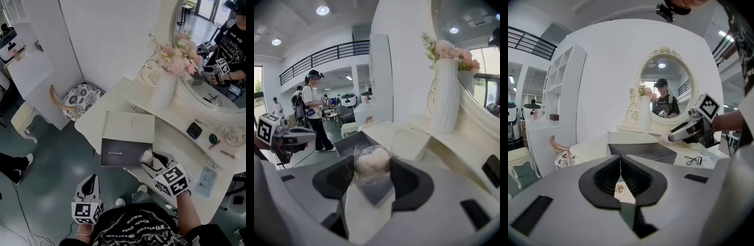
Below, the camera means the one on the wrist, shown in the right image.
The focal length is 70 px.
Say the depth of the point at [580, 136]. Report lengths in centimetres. 81.0cm
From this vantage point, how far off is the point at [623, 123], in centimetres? 62.2cm
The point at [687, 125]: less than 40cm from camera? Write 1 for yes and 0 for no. 1
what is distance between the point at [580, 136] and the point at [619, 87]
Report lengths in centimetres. 78.2cm
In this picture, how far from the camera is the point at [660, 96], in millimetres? 568mm
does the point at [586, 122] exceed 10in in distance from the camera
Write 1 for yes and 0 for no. 1
